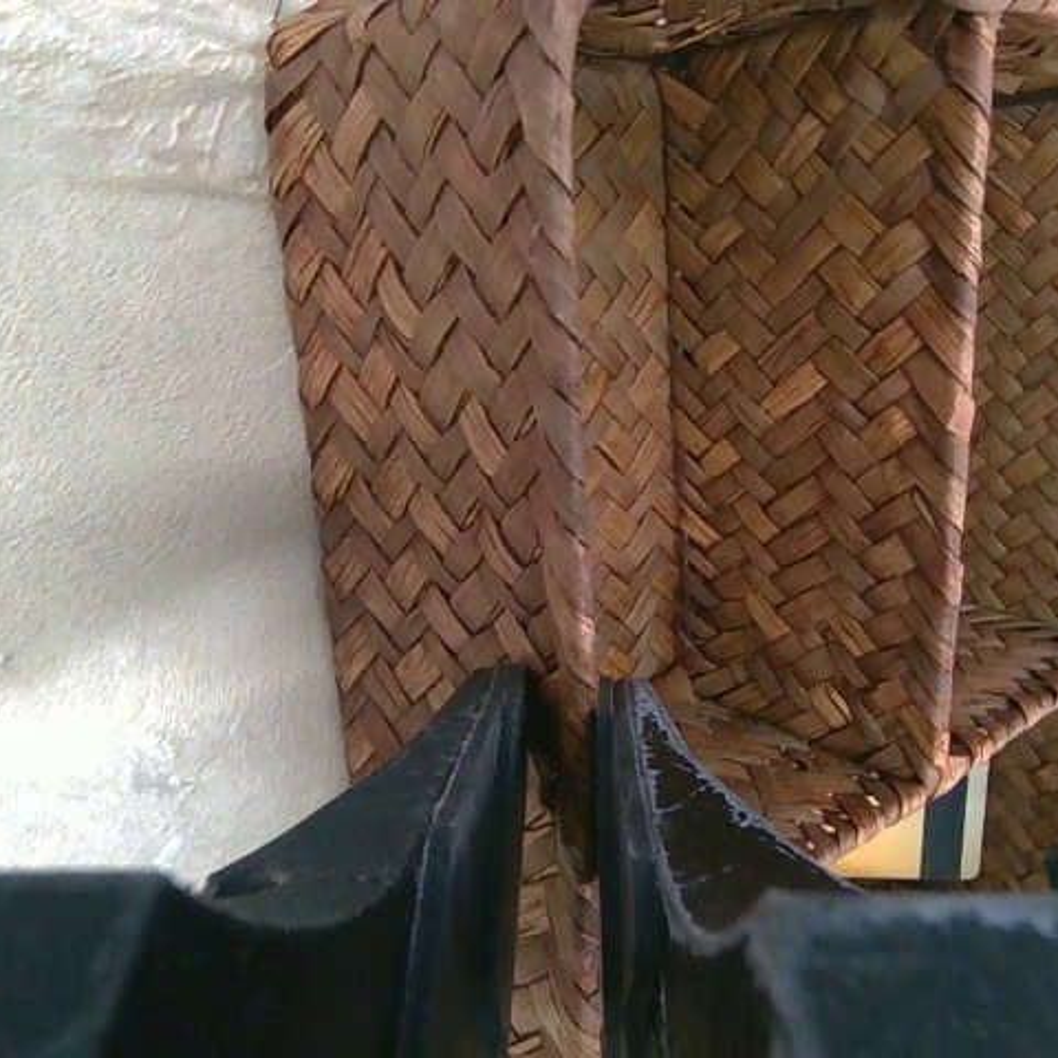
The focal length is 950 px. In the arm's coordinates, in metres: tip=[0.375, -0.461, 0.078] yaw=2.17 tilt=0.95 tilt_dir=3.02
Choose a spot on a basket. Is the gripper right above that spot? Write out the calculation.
Basket: pixel (732, 254)
Going straight down, the gripper lands at: (377, 614)
Offset right in the picture ≈ 0.074 m
Offset up in the picture ≈ 0.073 m
Picture right, in the arm's axes = (cos(yaw), sin(yaw)) = (cos(2.17), sin(2.17)) = (-0.564, 0.826)
Picture up, in the arm's axes = (-sin(yaw), cos(yaw)) = (-0.826, -0.564)
Move = offset right × picture right + offset up × picture up = 0.074 × (-0.564, 0.826) + 0.073 × (-0.826, -0.564) = (-0.102, 0.020) m
New position = tip + move = (0.375, -0.461) + (-0.102, 0.020) = (0.273, -0.441) m
Distance to move = √((-0.102)² + 0.020²) = 0.104 m
Lined up (within 0.02 m)? 0.104 ≥ 0.02, so no
